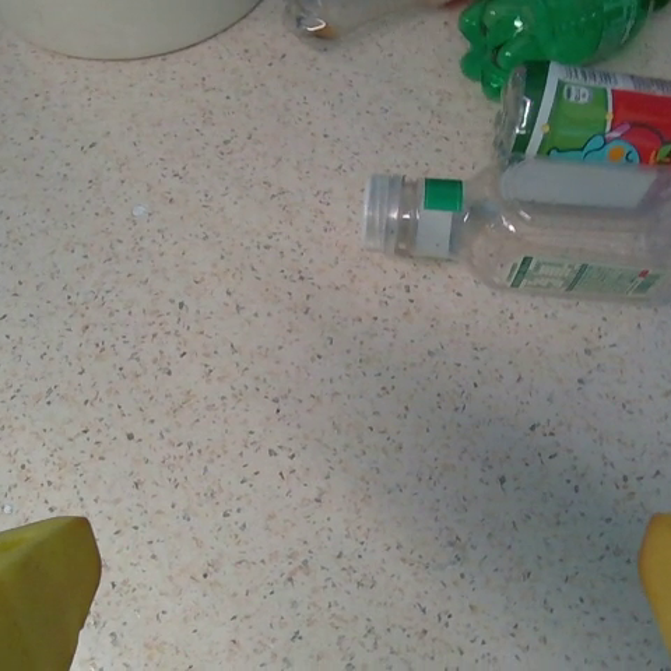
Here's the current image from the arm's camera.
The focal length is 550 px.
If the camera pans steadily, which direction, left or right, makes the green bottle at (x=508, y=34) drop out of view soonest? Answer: left
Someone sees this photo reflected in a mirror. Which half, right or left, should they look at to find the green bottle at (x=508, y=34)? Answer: left
